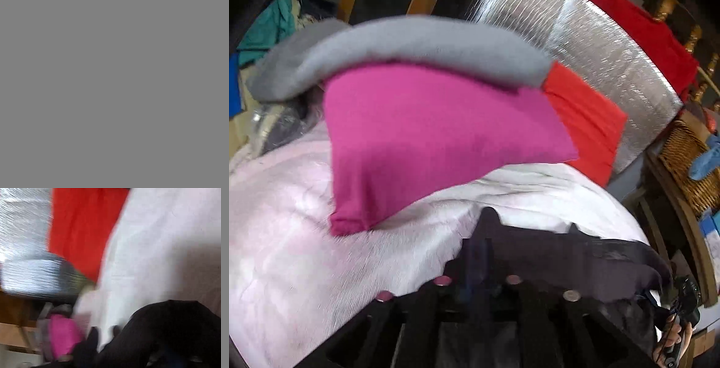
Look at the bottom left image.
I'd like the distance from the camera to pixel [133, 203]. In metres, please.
0.305 metres

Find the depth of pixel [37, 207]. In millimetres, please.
604 millimetres

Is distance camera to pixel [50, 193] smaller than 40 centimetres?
No

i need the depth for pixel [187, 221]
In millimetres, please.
142 millimetres

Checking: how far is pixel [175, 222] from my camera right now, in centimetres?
16.2 centimetres

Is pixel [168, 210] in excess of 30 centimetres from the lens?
No

